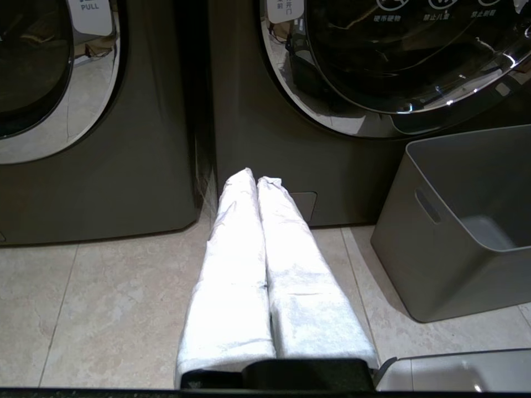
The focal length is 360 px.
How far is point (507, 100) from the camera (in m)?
0.677
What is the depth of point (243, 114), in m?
0.658
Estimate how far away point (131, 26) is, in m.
0.539
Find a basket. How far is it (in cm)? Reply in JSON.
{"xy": [448, 260], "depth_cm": 61.4}
